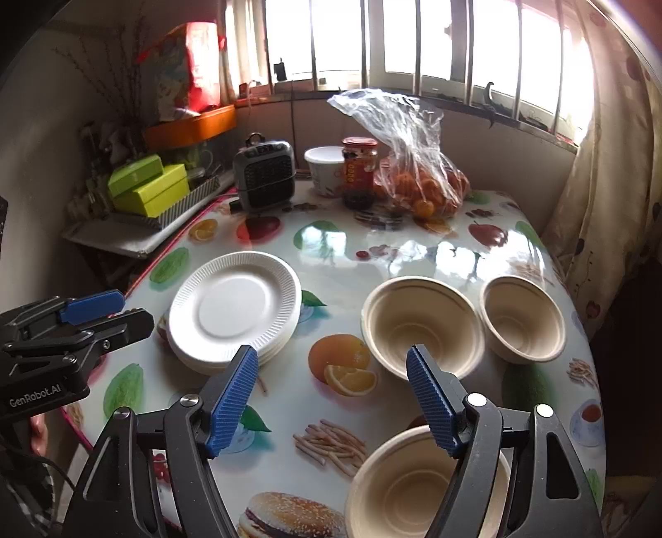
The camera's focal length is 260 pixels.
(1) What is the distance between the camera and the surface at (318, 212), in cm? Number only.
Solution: 47.8
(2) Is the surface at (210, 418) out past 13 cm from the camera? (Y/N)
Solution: N
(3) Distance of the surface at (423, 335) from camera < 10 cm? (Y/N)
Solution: N
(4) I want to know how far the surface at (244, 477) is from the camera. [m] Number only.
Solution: 0.171
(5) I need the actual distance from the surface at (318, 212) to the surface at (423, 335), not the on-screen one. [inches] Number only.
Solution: 12.2
